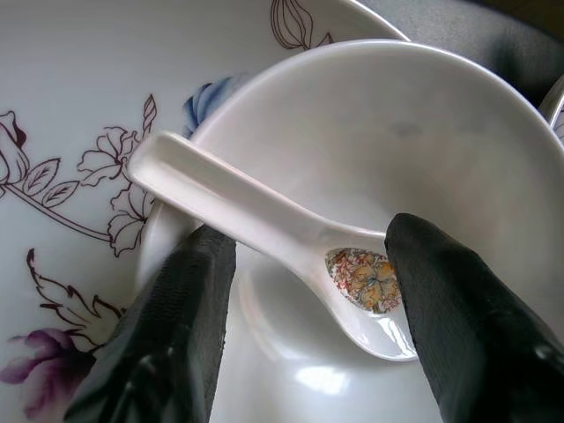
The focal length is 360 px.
| distance from camera to the surface at column 66, row 89 | 5 inches |
| the surface at column 202, row 238 z distance from camera | 3 inches |
| Euclidean the surface at column 262, row 141–the surface at column 507, row 16 | 7 inches |
| nearer to lens (the surface at column 507, row 16 / the surface at column 256, row 287) | the surface at column 256, row 287 |
